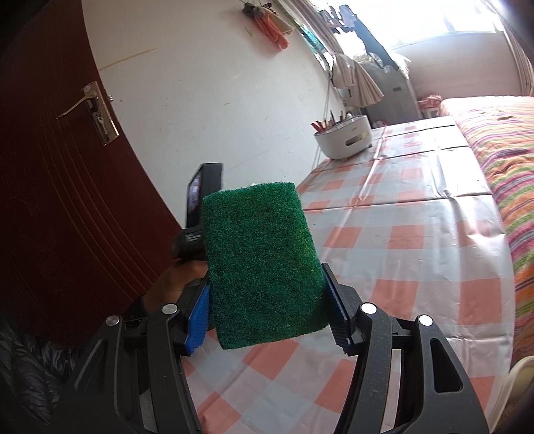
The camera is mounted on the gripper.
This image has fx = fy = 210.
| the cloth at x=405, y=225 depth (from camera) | 0.278 m |
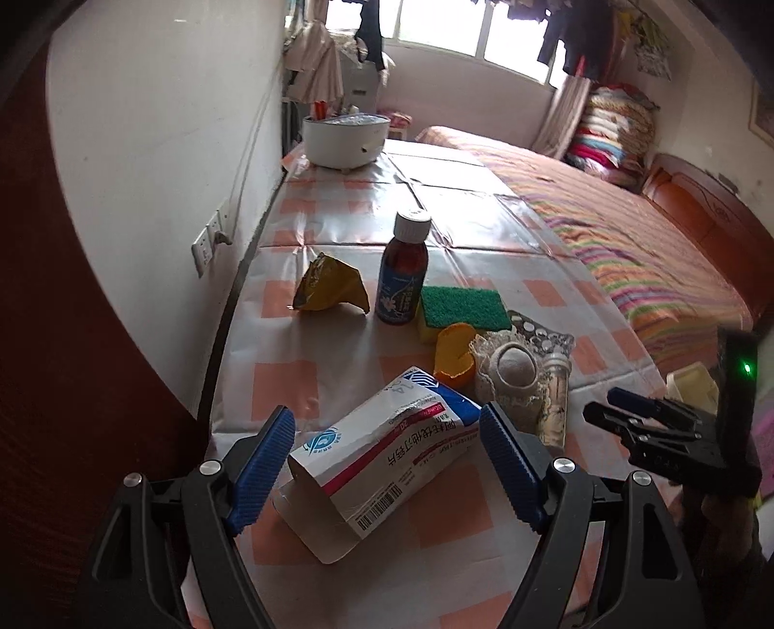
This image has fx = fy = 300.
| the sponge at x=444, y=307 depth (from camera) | 0.280 m |
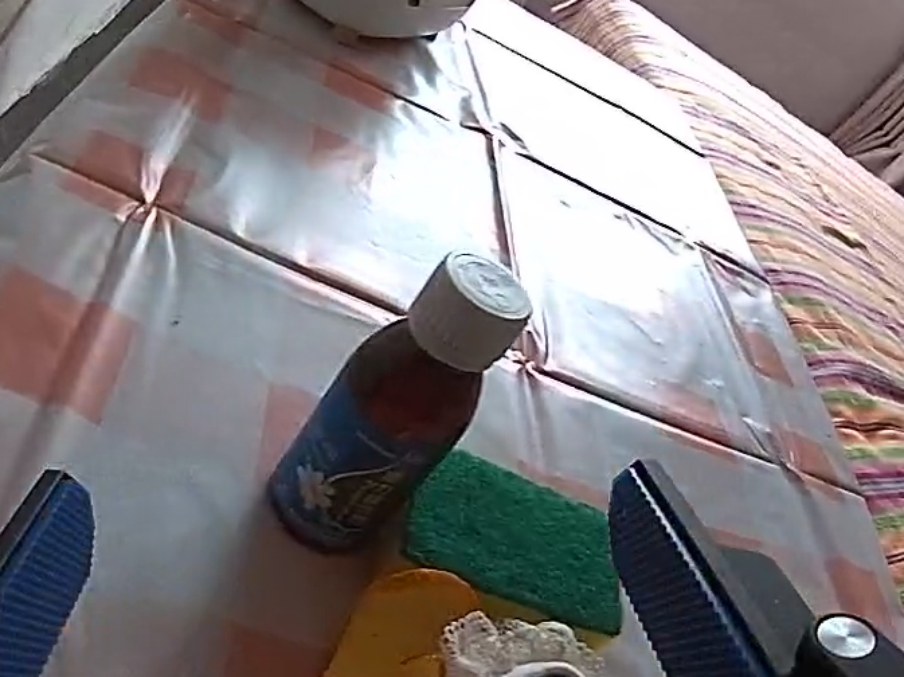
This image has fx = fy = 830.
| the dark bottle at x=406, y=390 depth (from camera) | 0.236 m |
